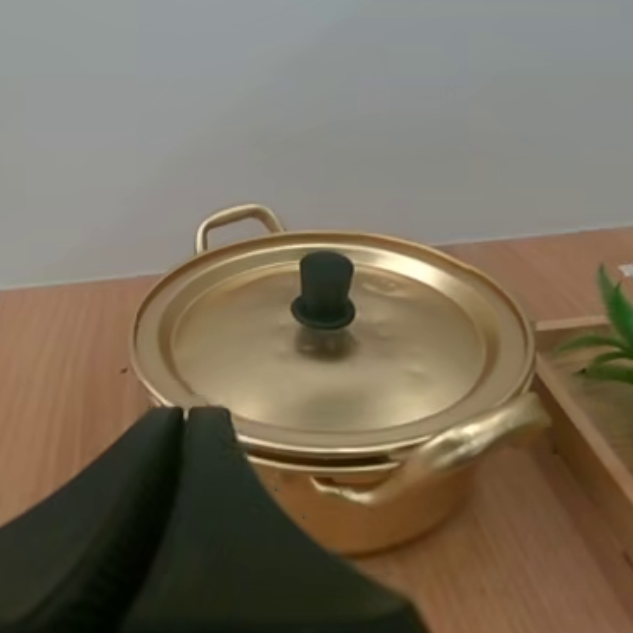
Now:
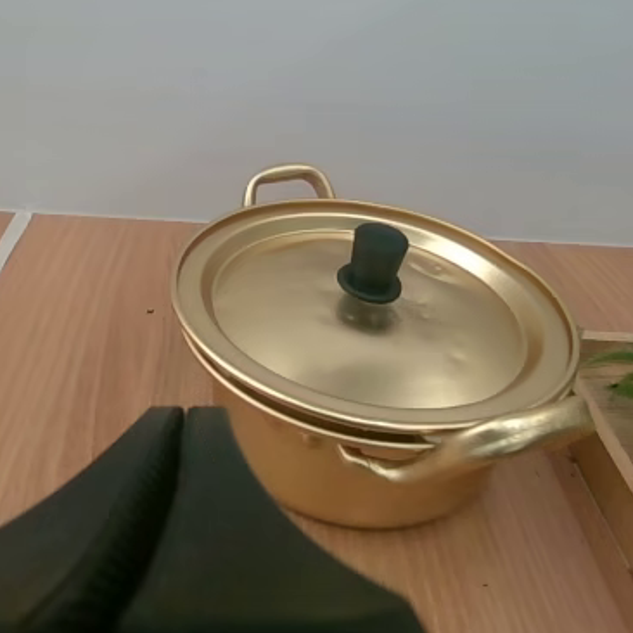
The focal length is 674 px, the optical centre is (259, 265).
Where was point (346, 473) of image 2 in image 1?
[321, 503]
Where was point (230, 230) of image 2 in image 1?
[185, 280]
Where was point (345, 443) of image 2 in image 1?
[315, 475]
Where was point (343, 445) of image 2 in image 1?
[314, 477]
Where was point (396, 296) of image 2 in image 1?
[351, 319]
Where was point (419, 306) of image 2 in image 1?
[375, 326]
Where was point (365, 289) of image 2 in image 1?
[319, 318]
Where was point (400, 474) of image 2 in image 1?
[372, 497]
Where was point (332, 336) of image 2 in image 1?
[292, 369]
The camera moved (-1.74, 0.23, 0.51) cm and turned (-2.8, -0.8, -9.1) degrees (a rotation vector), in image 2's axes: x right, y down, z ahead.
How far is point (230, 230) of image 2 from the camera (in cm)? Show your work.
Same point in image 1: (185, 280)
Lens distortion: small
Corrected for the turn = (185, 280) rotated by (2.8, 0.8, 9.1) degrees = (196, 236)
Parallax in x = 196 − 230 = -34 px
Pixels from centre = 196 − 259 = -63 px
Depth = (focal length × move right − pixels from centre × move ahead) ÷ parallax = (674 × (-1.74) − (-63) × 0.51) ÷ (-34) = (-1172.76 − (-32.13)) ÷ (-34) = -1140.63 ÷ (-34) = 33.5 cm
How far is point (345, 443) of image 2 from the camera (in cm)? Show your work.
Same point in image 1: (315, 475)
Lens distortion: small
Corrected for the turn = (315, 475) rotated by (2.8, 0.8, 9.1) degrees = (293, 447)
Parallax in x = 293 − 345 = -52 px
Pixels from centre = 293 − 259 = 34 px
Depth = (focal length × move right − pixels from centre × move ahead) ÷ parallax = (674 × (-1.74) − 34 × 0.51) ÷ (-52) = (-1172.76 − 17.34) ÷ (-52) = -1190.1 ÷ (-52) = 22.9 cm
